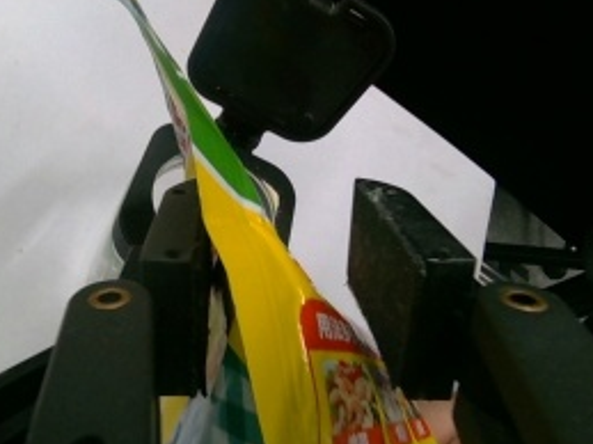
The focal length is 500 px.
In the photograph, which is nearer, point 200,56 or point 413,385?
point 413,385

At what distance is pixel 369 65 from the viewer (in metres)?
0.208

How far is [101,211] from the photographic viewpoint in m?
0.271

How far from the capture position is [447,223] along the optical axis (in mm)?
424

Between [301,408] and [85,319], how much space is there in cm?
3.5

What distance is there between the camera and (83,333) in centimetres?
6.2

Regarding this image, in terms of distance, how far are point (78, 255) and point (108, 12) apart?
0.194m

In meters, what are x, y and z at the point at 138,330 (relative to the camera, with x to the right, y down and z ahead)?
(-0.021, 0.014, 0.063)

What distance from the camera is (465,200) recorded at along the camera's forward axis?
0.450m

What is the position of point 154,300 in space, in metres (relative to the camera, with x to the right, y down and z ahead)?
(-0.022, 0.012, 0.076)

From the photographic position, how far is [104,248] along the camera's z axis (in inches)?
10.33

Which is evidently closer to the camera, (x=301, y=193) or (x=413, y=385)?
(x=413, y=385)

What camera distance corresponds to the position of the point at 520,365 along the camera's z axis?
6.4 cm

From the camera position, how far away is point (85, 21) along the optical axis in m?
0.329

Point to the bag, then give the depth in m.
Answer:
(264, 316), 0.080 m

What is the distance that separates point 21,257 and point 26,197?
35mm

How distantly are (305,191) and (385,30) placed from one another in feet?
0.571
